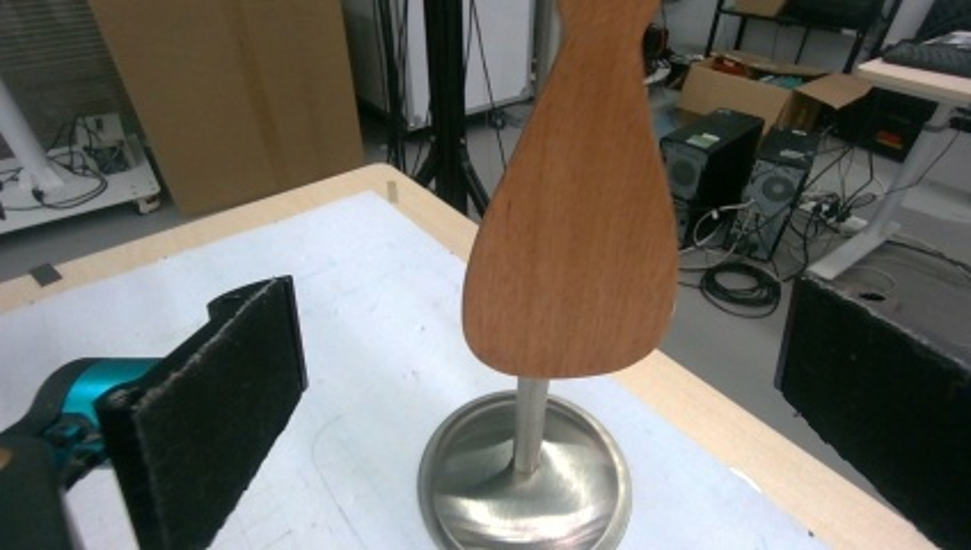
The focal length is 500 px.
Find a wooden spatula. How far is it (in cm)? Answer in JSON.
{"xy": [571, 280], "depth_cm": 17.0}
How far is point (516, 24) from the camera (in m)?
2.237
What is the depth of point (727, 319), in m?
1.413
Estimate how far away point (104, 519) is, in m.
0.329
